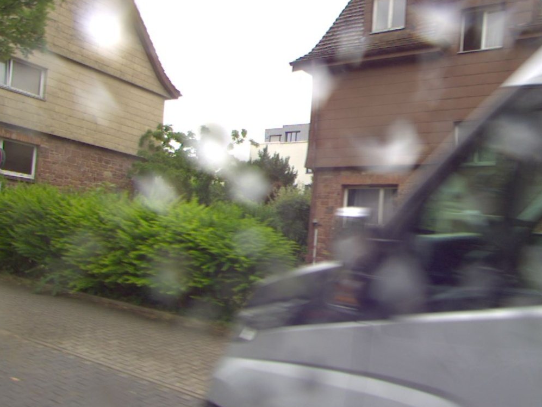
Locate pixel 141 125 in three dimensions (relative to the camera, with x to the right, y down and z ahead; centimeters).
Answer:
(-532, -306, 2378)

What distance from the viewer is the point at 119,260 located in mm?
8812

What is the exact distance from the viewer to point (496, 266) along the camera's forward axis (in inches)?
64.9

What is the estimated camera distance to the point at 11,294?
932 centimetres

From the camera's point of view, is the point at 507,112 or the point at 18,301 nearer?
the point at 507,112

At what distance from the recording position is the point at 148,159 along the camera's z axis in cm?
2225

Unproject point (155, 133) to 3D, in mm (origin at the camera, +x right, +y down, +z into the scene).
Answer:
(-4457, -2600, 22258)

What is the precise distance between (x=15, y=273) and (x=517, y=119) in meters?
11.6

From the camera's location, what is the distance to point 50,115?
68.0 feet

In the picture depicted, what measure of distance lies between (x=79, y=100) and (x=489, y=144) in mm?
21590

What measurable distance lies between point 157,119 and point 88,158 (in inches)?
147

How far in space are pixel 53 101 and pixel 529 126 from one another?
21247mm

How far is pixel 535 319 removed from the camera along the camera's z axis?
1.54 meters

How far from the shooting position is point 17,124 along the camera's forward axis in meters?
19.8

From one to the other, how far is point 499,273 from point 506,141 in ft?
1.31

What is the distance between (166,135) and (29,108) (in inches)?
185

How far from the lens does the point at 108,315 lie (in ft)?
26.5

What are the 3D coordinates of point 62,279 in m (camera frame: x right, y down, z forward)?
(-3.80, 1.38, 10.39)

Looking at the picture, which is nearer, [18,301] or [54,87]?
[18,301]

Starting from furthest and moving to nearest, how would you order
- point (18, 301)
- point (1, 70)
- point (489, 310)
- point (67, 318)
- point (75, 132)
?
point (75, 132) > point (1, 70) > point (18, 301) > point (67, 318) > point (489, 310)

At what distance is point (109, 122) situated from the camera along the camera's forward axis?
22.6m

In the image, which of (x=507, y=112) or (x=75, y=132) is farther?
(x=75, y=132)

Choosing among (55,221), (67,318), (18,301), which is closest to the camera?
(67,318)
